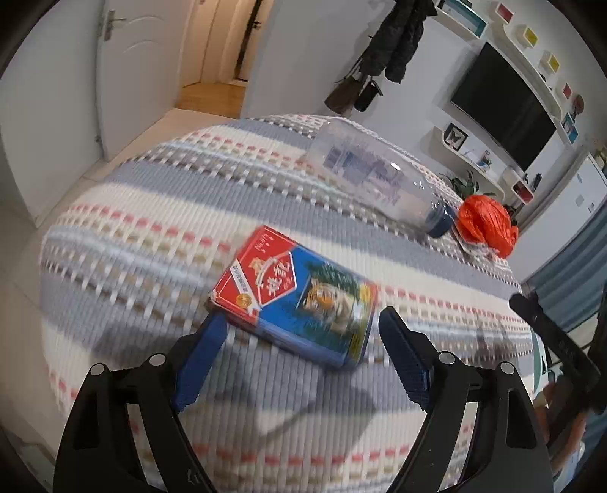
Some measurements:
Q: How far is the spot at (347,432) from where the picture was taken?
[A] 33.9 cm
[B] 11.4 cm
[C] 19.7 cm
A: B
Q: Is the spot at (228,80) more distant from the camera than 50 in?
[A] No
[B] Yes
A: B
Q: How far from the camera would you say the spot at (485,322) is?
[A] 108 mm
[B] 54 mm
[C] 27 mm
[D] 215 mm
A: D
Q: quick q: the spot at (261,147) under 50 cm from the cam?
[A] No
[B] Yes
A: B
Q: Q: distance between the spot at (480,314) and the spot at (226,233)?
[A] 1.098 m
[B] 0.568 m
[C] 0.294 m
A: C
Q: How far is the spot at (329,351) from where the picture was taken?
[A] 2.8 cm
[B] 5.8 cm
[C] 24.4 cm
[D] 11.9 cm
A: D
